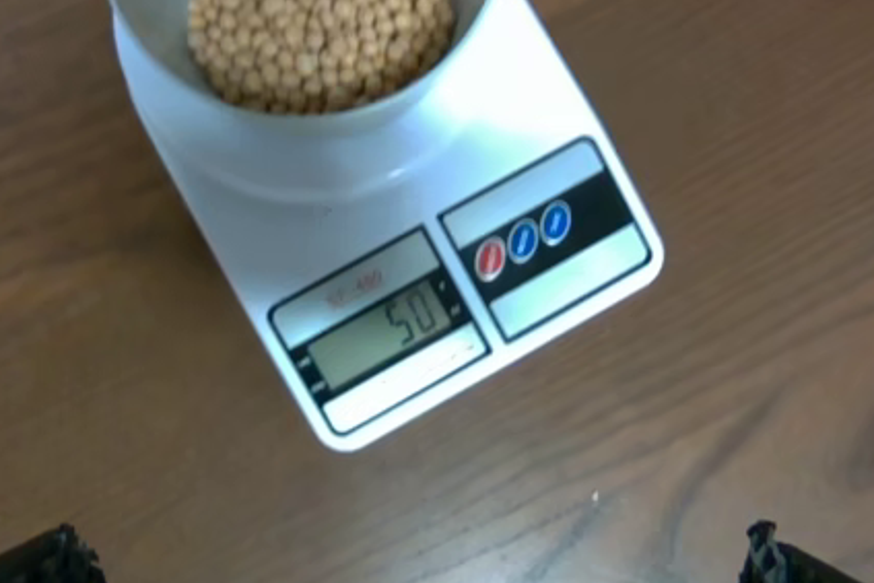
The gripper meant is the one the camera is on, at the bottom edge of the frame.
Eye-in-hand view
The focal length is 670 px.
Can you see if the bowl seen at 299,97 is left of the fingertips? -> Yes
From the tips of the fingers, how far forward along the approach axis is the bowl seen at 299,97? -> Still 16.1 centimetres.
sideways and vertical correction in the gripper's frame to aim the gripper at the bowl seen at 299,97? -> Shift 4.0 centimetres left and 4.8 centimetres up.
